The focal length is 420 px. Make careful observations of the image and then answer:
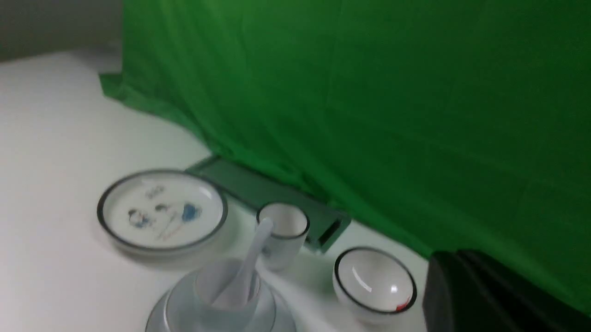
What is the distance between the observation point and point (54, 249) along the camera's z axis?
1.871 ft

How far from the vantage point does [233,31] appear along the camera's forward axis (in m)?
0.76

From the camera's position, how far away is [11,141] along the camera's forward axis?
2.444 ft

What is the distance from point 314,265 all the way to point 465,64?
14.25 inches

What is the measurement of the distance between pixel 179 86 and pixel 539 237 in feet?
2.33

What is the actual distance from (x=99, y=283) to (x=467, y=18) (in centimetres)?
59.0

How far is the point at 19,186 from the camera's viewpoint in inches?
25.88

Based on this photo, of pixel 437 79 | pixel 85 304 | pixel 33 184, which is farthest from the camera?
pixel 33 184

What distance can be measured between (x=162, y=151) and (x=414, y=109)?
0.48 metres

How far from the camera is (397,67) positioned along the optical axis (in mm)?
626

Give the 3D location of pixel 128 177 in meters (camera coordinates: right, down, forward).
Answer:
(-0.287, 0.006, 0.686)

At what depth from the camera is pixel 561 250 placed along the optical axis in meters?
0.60

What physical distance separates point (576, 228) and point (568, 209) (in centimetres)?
3.2

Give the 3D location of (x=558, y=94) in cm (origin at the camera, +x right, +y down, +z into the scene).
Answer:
(32.3, -10.1, 53.4)

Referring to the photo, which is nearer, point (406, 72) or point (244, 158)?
point (406, 72)

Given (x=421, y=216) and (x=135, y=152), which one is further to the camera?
(x=135, y=152)

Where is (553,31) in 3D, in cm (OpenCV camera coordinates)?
(30.4, -17.4, 51.2)

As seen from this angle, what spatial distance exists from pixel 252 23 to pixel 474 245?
0.52 meters

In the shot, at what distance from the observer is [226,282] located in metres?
0.49

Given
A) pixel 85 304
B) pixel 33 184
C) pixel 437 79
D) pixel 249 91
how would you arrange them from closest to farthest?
pixel 85 304
pixel 437 79
pixel 33 184
pixel 249 91

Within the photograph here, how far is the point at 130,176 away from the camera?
2.262 feet

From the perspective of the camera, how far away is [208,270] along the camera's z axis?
1.585ft

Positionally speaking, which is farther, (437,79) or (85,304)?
(437,79)
